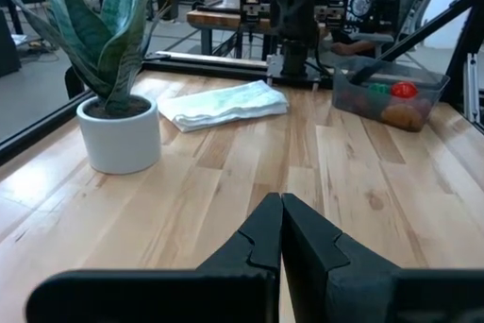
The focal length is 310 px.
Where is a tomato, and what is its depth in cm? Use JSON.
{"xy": [403, 91], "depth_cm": 55.0}
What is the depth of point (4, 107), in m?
2.58
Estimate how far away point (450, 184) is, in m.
0.42
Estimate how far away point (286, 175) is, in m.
0.42
